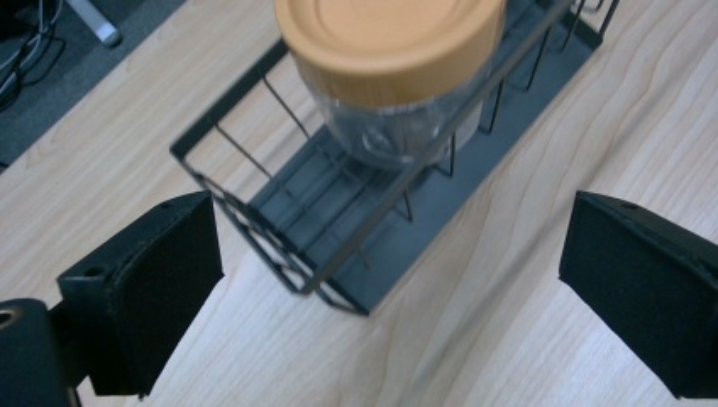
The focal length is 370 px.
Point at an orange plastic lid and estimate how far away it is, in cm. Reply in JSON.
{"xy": [385, 53], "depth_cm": 11.1}
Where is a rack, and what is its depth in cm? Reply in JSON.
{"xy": [337, 219], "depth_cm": 22.8}
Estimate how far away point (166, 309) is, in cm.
6.9
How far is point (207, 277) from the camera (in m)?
0.082
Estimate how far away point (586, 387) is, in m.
0.178
